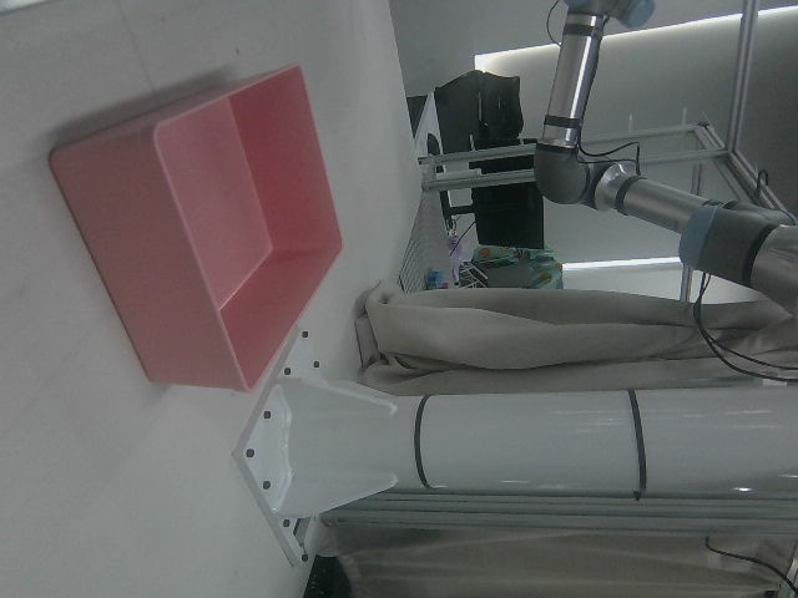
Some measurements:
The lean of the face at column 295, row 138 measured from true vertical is 1°.
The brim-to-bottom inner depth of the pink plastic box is 0.097 m.
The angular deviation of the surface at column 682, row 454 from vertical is 3°.
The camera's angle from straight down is 76°.
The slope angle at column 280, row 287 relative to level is 89°.
